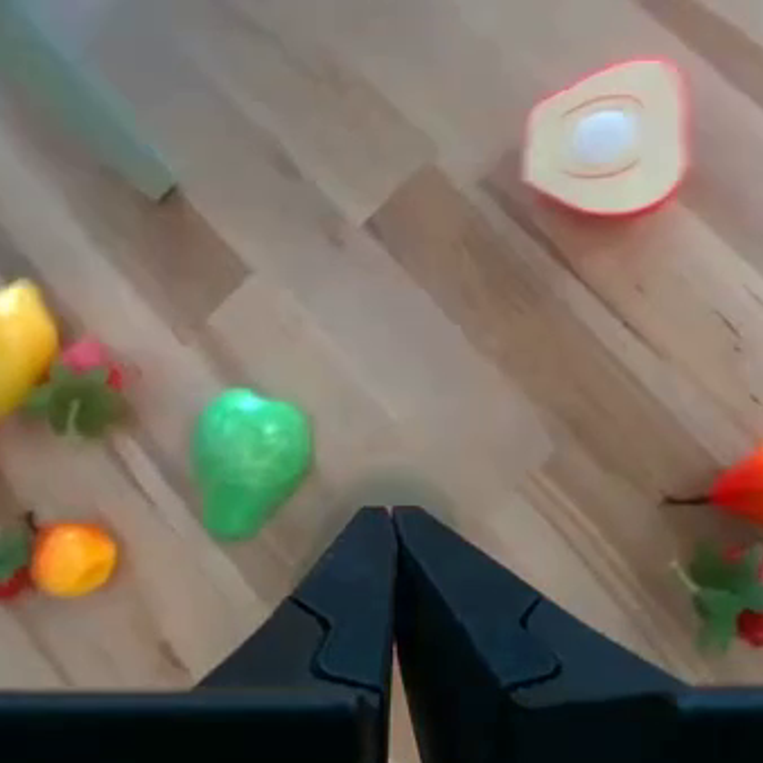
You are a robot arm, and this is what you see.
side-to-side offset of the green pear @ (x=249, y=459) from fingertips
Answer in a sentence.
It comes to 1.7 inches to the left.
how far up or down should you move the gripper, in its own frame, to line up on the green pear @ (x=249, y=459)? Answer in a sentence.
It's 2.4 inches down in the gripper's frame.
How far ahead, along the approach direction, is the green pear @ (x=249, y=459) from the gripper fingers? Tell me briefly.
Approximately 6.3 inches.
